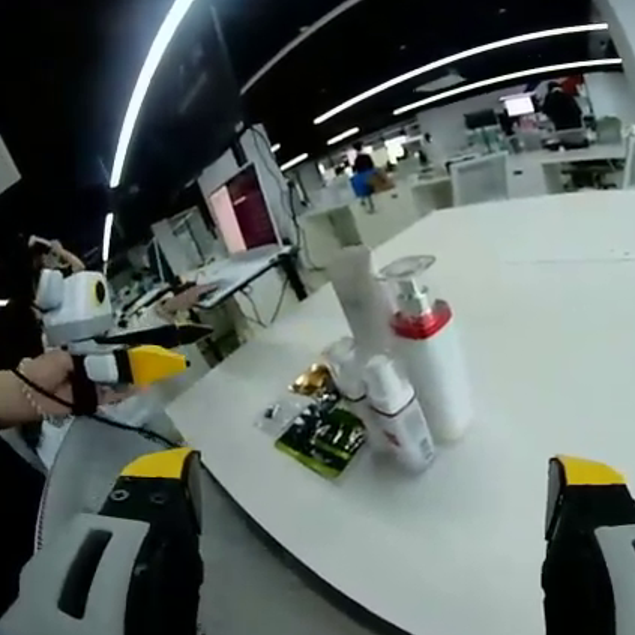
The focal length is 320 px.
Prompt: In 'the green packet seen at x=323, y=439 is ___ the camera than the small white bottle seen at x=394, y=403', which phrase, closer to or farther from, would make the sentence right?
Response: farther from

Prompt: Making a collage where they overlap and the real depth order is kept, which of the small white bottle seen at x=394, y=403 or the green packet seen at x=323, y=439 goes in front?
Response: the small white bottle

